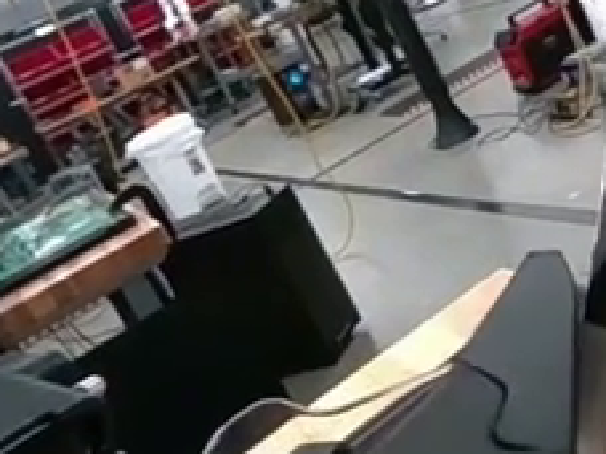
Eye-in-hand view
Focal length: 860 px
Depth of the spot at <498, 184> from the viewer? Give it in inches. 140.1 in
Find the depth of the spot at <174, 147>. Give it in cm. 386.1 cm
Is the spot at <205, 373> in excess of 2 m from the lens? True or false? true
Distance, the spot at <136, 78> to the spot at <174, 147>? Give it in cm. 139.0 cm
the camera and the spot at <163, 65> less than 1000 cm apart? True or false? true
